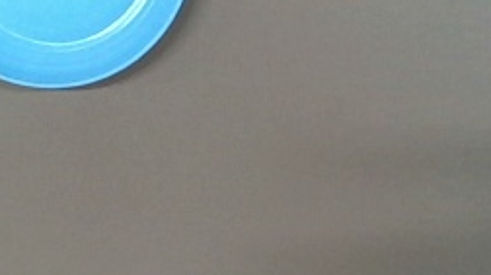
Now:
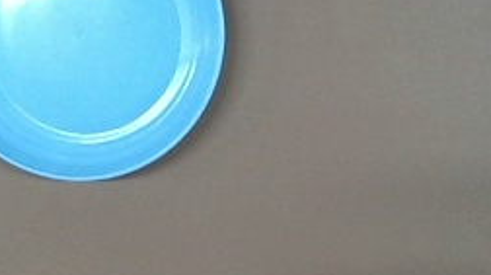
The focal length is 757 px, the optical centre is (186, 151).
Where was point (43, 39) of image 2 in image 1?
out of view
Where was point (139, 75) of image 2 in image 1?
out of view
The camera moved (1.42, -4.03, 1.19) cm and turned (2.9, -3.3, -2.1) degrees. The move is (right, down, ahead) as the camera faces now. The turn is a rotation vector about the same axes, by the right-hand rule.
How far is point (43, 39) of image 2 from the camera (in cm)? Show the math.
In image 1: out of view, so can't triangulate
Depth by eye ~ 52.3 cm
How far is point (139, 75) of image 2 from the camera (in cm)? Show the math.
In image 1: out of view, so can't triangulate
Depth by eye ~ 52.3 cm
